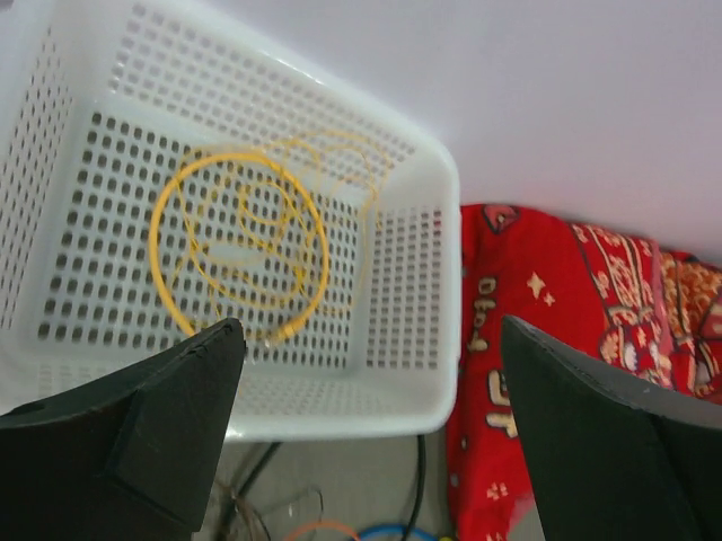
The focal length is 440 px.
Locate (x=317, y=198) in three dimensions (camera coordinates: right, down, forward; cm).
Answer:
(-5.0, -7.3, 44.6)

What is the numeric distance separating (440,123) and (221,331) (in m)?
0.320

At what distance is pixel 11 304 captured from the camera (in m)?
0.262

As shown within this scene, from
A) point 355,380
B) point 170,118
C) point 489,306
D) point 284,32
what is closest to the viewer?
point 284,32

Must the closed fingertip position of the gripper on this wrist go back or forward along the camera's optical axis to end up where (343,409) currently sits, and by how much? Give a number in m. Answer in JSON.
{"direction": "forward", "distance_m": 0.182}

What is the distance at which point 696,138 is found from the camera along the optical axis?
0.379 metres

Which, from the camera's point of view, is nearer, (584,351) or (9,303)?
(9,303)

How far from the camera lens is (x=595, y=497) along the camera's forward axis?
8.5 centimetres

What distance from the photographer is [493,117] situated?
0.375 m

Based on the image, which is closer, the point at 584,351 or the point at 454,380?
the point at 454,380

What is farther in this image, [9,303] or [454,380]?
[454,380]

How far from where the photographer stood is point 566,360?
0.333ft

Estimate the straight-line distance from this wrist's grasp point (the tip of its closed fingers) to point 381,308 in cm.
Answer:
29.2

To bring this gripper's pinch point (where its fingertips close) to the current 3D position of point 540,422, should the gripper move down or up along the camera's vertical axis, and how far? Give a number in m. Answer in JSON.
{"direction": "down", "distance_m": 0.019}

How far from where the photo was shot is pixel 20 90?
22.0 cm

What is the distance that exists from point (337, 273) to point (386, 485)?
226 mm

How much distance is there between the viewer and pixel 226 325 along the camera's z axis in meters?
0.135

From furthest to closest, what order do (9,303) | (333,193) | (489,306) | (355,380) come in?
(489,306), (333,193), (355,380), (9,303)

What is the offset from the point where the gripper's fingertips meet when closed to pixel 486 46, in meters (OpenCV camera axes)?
(0.081, -0.172, 0.148)

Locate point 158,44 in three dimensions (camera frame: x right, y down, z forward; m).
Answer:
(-0.141, -0.154, 0.296)

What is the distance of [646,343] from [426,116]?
375mm

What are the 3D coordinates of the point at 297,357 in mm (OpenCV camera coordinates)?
(-63, 79, 403)

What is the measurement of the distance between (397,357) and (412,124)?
0.703 ft

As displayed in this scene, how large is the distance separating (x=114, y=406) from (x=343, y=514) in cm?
40.1

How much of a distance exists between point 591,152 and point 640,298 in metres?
0.216

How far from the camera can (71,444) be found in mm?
65

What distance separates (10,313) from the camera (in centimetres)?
26.3
